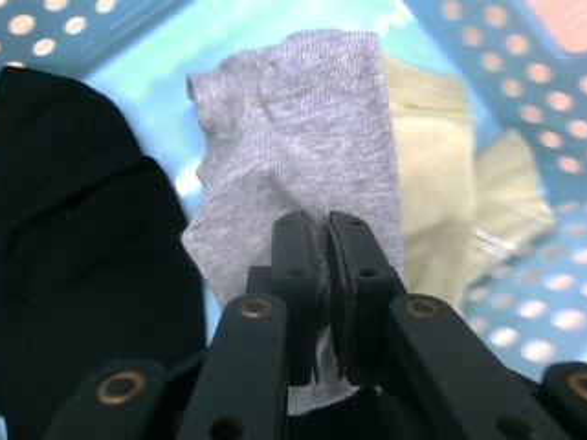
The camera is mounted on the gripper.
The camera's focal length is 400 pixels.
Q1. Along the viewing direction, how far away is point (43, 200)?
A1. That's 15.0 centimeters.

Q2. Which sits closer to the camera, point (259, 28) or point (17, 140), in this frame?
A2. Point (17, 140) is nearer.

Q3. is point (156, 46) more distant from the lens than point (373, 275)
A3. Yes

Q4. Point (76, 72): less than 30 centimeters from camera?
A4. Yes

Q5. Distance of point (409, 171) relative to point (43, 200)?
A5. Estimated: 15.4 centimeters.

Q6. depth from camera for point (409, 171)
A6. About 18.2 centimeters.

